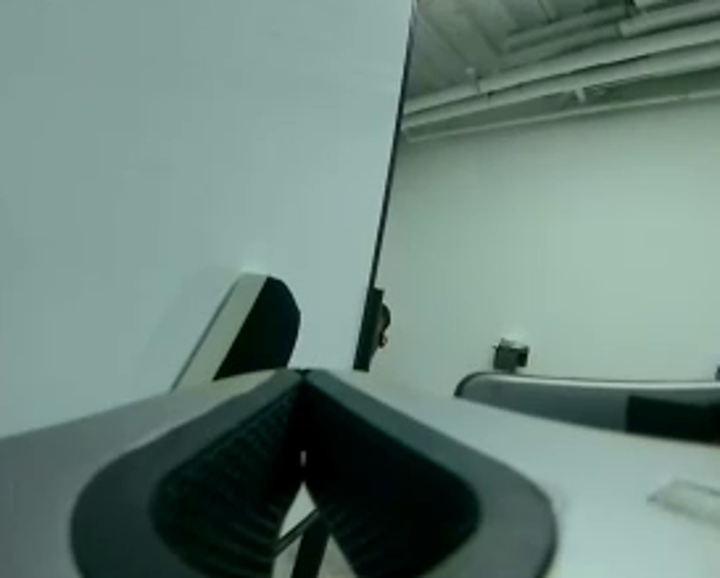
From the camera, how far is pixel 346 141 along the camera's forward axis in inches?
14.83

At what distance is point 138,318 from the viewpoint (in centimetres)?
17.5

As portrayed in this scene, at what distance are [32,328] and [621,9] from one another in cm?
219.1

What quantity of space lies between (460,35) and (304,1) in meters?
2.06

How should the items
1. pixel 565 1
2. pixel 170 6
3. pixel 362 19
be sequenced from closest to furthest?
pixel 170 6
pixel 362 19
pixel 565 1

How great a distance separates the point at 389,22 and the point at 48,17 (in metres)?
0.46

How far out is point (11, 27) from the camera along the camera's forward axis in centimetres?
8.0

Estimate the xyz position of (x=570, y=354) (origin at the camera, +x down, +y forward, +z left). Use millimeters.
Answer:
(333, 1814, -968)

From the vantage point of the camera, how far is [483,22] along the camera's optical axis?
1725 millimetres

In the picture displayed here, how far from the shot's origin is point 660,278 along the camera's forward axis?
1.62 meters

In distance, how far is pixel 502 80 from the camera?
172.9 centimetres

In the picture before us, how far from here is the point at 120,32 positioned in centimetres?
12.0

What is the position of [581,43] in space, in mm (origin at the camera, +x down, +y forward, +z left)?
(-1112, 1581, -1121)

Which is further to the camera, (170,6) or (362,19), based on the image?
(362,19)

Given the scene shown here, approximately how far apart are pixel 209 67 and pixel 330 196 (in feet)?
0.65

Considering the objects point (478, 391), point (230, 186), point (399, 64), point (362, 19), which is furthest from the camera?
point (399, 64)

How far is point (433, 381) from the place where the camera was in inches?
85.47

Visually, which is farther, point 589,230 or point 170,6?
point 589,230

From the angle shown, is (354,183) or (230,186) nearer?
(230,186)

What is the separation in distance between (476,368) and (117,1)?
212.7 centimetres

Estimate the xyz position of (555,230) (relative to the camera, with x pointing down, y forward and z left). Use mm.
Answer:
(-255, 1921, -981)

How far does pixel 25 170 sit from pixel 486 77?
208.3cm

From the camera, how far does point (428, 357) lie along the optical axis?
2.21 m
